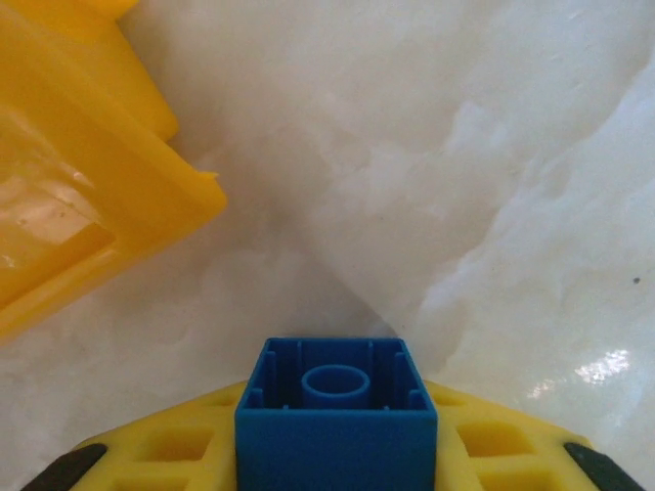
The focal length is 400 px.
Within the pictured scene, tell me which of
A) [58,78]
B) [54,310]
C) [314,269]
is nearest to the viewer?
[58,78]

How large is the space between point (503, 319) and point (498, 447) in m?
0.027

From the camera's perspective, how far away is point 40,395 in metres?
0.114

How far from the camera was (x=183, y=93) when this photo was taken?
9.3 centimetres

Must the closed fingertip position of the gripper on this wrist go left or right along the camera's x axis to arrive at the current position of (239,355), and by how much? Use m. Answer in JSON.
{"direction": "left", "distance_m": 0.023}

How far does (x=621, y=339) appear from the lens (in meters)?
0.085

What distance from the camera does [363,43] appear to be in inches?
3.34

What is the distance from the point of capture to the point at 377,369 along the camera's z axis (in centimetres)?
9.0

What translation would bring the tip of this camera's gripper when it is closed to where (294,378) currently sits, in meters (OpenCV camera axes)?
(-0.008, -0.006, -0.002)

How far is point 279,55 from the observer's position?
8.8 centimetres

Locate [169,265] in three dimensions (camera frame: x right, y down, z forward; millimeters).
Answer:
(-40, 4, 101)

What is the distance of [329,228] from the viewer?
9.2cm

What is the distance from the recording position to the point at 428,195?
8.7cm

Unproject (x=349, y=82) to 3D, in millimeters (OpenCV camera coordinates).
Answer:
(5, -36, 87)

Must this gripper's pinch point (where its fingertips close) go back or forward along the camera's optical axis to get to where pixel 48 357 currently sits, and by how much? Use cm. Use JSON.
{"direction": "forward", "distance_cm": 1.8}

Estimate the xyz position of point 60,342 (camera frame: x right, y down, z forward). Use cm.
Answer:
(-7.4, 2.6, 11.0)

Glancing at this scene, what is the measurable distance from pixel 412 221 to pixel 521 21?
0.045m

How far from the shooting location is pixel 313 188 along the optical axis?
0.300ft

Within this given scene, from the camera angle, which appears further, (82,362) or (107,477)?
(82,362)

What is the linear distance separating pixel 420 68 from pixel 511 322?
0.191ft

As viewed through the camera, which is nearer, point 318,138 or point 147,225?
point 147,225

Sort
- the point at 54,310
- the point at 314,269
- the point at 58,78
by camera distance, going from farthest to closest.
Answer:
the point at 314,269, the point at 54,310, the point at 58,78

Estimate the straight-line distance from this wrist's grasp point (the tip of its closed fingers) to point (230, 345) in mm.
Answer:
28

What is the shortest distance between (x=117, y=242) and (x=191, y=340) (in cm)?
4.8

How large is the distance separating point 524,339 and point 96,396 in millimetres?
112
